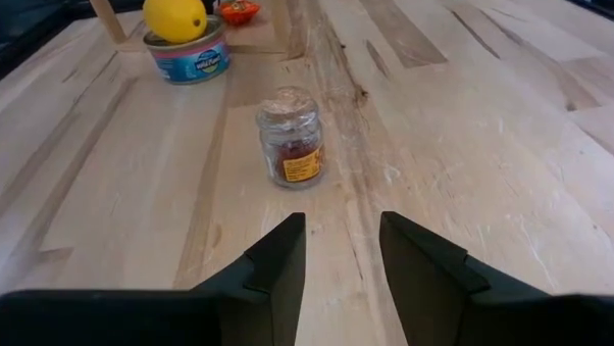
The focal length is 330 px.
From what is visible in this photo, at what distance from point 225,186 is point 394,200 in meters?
0.12

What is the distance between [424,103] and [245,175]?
0.16 meters

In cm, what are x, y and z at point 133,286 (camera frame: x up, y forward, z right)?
(-6.4, 18.5, -9.9)

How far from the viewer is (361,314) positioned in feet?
0.52

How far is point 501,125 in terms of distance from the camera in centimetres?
24.8

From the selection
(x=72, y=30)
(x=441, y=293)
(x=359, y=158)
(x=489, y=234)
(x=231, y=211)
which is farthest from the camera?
(x=72, y=30)

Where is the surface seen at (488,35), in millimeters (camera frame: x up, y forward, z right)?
(151, 360, 198)

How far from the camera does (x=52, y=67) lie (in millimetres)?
434

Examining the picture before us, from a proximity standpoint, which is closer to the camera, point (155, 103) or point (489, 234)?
point (489, 234)

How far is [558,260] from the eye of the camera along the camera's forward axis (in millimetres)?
168

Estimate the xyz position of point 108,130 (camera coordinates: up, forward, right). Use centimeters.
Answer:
(4.0, 30.8, -18.7)

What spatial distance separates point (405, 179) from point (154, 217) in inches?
6.72

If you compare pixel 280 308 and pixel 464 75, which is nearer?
pixel 280 308

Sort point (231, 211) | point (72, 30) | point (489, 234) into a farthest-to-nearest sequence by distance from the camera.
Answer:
point (72, 30), point (231, 211), point (489, 234)

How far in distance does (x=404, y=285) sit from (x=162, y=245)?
0.546ft

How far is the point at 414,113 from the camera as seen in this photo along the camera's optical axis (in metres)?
0.27

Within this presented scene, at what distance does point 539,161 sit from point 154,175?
0.27m

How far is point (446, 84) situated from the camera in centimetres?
29.8

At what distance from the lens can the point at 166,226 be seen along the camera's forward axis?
8.47 inches

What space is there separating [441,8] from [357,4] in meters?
0.12

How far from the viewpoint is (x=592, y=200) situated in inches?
7.53

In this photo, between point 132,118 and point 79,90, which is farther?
point 79,90

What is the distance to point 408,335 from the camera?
83 millimetres
